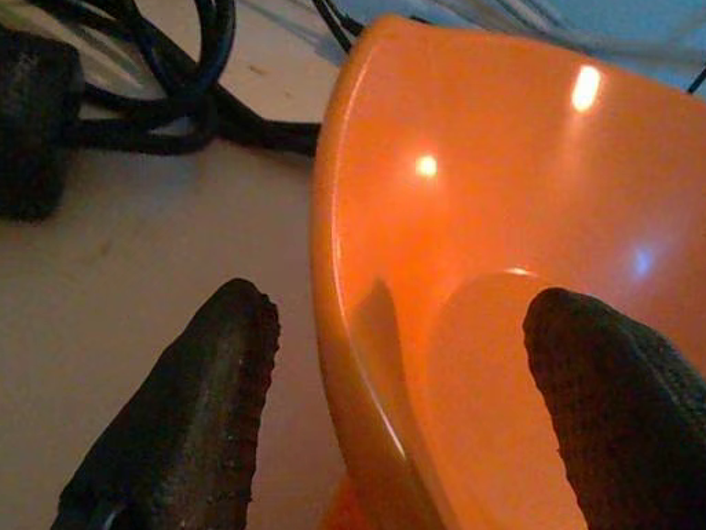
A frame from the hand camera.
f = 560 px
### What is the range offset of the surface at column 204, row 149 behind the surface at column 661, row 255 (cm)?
About 4.8 cm further away.

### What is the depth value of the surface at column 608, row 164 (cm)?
It's 18.1 cm away.

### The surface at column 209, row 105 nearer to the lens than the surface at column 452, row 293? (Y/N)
N

